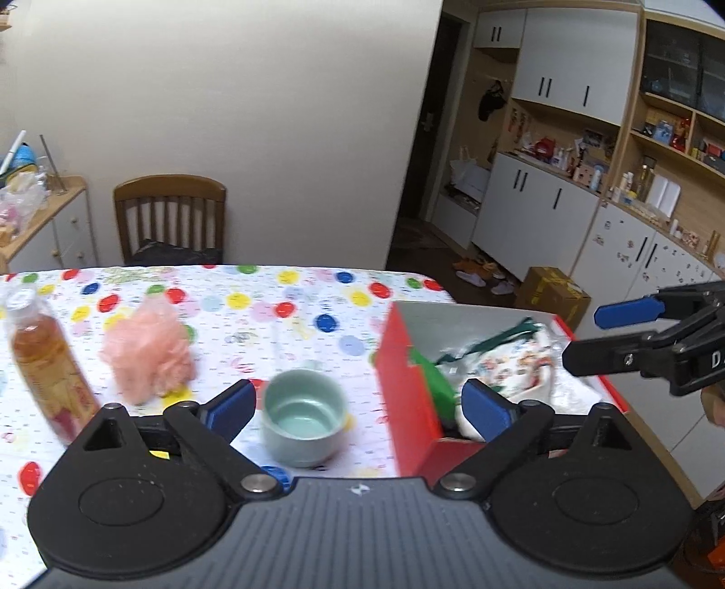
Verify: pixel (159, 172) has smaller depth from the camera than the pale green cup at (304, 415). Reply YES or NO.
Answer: NO
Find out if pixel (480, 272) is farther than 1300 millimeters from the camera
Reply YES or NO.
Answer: YES
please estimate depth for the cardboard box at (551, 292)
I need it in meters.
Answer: 1.701 meters
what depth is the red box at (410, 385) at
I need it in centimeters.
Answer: 33.5 centimeters
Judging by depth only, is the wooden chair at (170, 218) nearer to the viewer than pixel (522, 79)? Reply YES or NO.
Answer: YES
